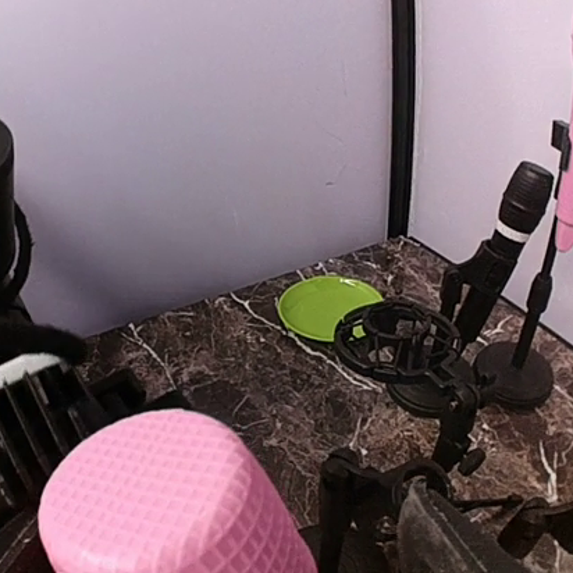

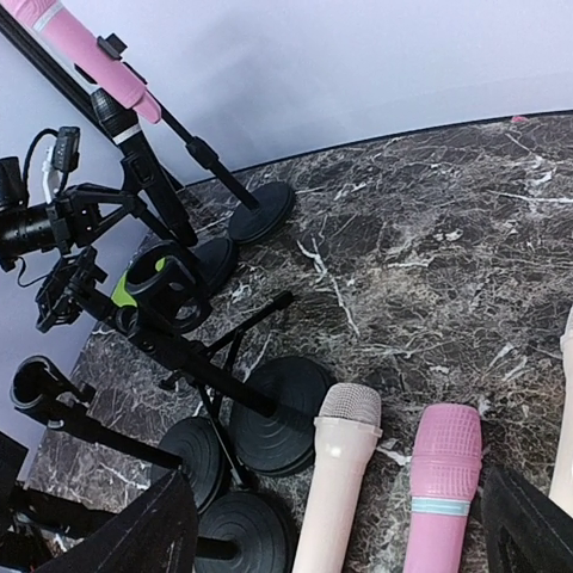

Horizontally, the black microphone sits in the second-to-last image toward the right.
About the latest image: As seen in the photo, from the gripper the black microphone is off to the left.
